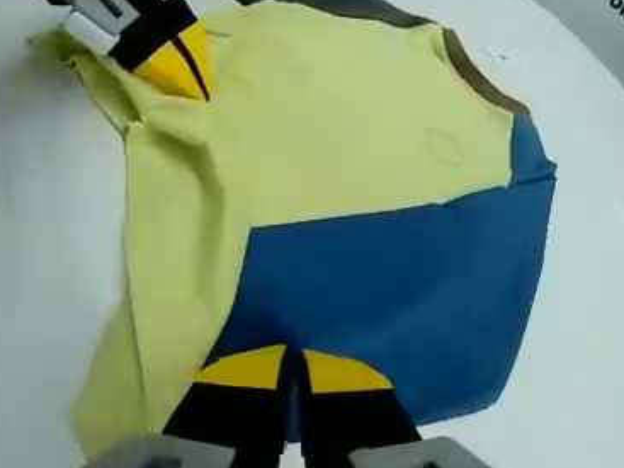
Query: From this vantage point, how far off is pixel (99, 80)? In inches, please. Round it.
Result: 7 in from the camera.
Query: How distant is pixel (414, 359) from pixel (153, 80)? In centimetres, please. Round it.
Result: Approximately 20 cm.
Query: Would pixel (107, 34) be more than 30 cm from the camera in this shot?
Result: no
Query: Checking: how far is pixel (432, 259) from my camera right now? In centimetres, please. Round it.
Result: Depth: 19 cm.
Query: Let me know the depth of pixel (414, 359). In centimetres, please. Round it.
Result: 16 cm or so.
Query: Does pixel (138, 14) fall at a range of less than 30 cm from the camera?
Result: yes
